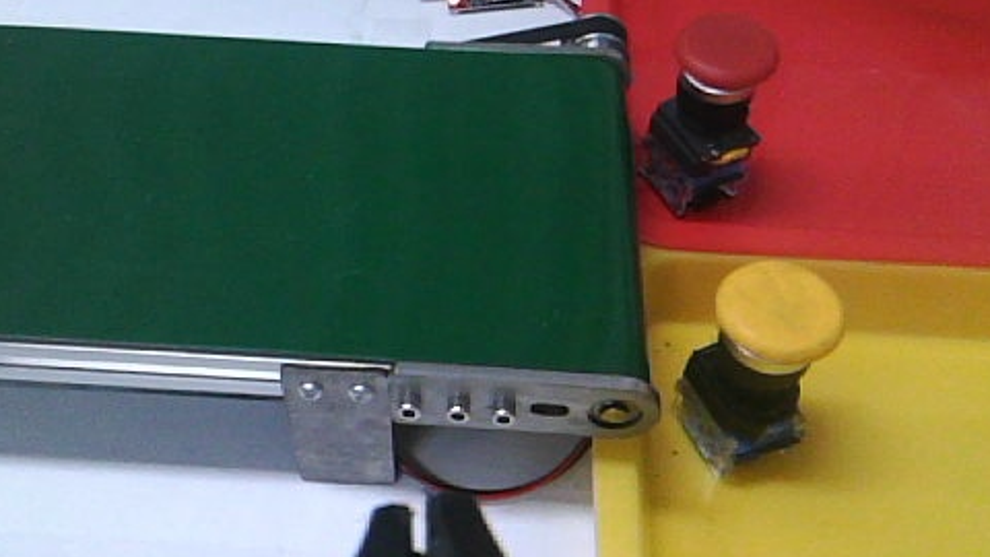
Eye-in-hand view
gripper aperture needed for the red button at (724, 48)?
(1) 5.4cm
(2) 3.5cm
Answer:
2
